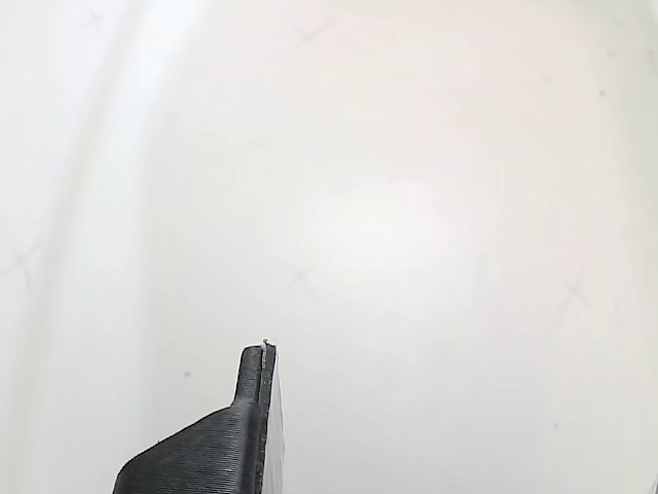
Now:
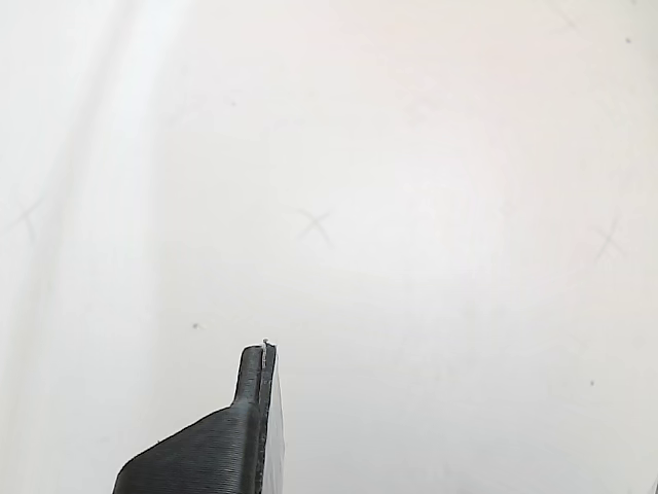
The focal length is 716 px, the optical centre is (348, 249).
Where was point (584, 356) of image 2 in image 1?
[549, 403]
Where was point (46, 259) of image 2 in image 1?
[43, 305]
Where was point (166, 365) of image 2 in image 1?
[160, 410]
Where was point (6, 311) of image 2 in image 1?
[5, 354]
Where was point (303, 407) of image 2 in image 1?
[289, 450]
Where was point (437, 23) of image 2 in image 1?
[417, 77]
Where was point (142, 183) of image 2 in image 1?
[134, 233]
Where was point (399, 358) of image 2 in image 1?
[377, 406]
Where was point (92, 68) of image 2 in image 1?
[83, 113]
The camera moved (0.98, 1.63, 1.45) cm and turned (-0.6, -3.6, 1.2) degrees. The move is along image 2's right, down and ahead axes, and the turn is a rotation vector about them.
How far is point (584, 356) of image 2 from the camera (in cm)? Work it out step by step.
In image 1: (549, 403)
Lens distortion: too large to triangulate
Depth: about 23.3 cm
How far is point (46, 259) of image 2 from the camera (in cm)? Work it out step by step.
In image 1: (43, 305)
Lens distortion: too large to triangulate
Depth: about 22.8 cm
